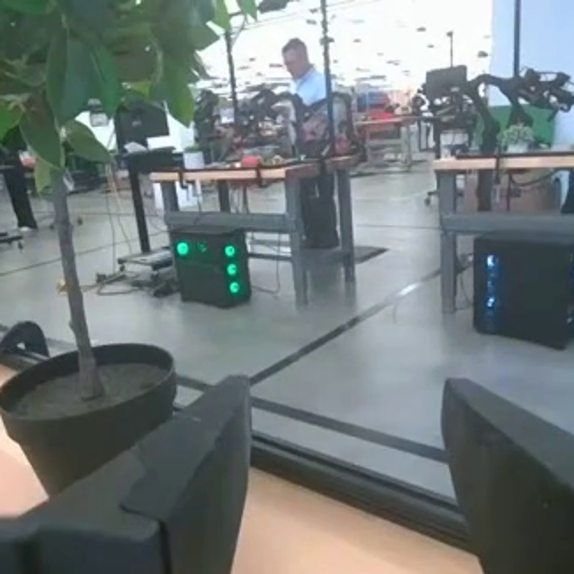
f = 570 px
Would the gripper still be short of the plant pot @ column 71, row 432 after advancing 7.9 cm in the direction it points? Yes.
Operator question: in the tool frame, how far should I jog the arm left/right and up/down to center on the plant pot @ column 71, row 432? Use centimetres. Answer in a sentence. You'd move 14.4 cm to the left and 12.3 cm down.
